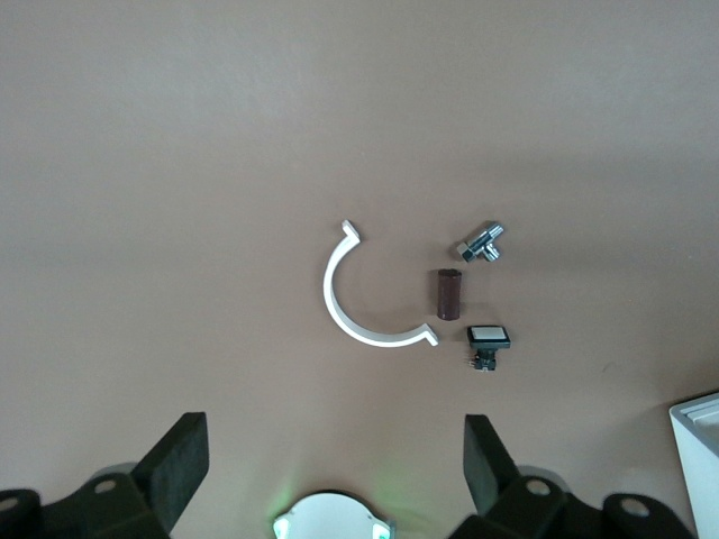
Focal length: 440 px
Find the distance between point [539, 78] and the camera. [mm]
Approximately 478 millimetres
Where along the depth axis is point [142, 225], counting from the camera (mm)?
Approximately 559 millimetres
Say whether point [233, 311] is located less than 300 millimetres from the camera that shot this. (yes/no)
No
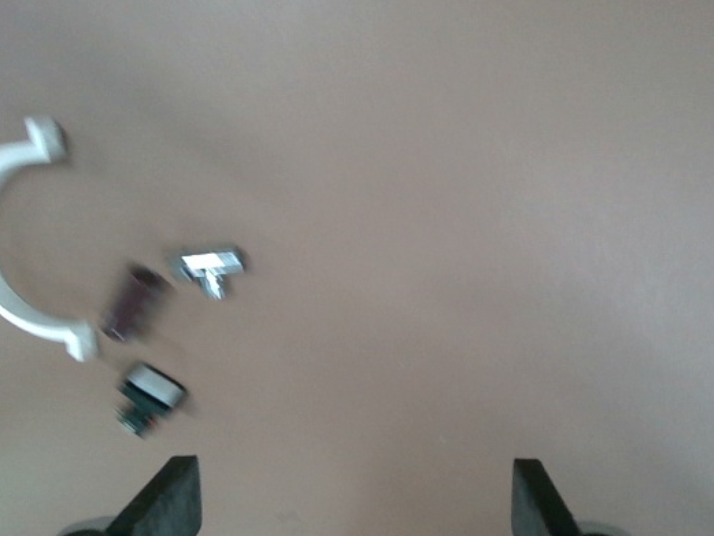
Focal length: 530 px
Find the distance between point [692, 50] and the camera. [mm]
Approximately 392 millimetres
Where along the depth axis is point [459, 209], counting from the camera (mm)?
Approximately 437 millimetres
Say whether point [328, 387] is located less than 300 millimetres from the camera that shot this. (yes/no)
No
